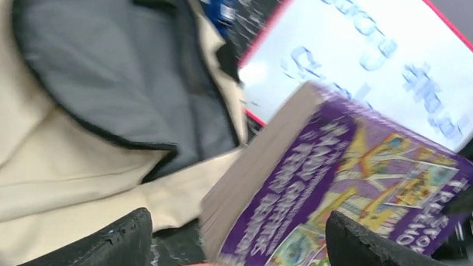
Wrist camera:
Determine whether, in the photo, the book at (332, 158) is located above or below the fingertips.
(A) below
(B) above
(B) above
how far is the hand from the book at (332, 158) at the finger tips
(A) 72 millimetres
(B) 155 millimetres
(A) 72 millimetres
